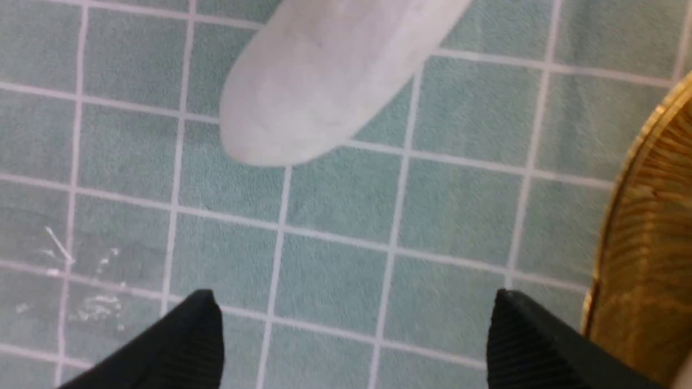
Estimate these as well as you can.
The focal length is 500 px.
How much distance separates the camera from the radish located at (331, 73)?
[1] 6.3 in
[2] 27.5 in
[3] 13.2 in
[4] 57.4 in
1

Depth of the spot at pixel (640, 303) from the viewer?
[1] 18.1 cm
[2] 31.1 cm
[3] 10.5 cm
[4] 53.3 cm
1

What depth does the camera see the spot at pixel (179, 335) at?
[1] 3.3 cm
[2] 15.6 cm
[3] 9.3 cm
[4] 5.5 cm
3

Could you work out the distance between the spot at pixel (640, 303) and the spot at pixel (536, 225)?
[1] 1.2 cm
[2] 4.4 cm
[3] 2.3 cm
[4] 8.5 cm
2

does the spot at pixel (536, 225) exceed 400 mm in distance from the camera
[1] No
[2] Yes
1

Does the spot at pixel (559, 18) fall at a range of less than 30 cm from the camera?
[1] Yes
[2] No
1

